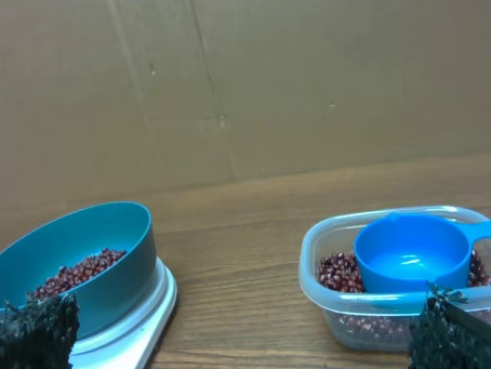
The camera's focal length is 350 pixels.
The approach-axis offset between the TCP and the scale at pixel (113, 354) is 14.9 centimeters.
To face the scale at pixel (113, 354) head-on, the hand should translate 12.4 centimeters to the left and 19.6 centimeters down.
Distance from the fingertips to the bowl at pixel (109, 225): 36.5 centimeters.
Depth-wise, along the approach, the small blue scoop at pixel (412, 247) lies in front of the fingers by 19.8 centimeters.
Relative to the jaws, the side-to-side position of the small blue scoop at pixel (412, 247) is 14.8 centimeters to the right.
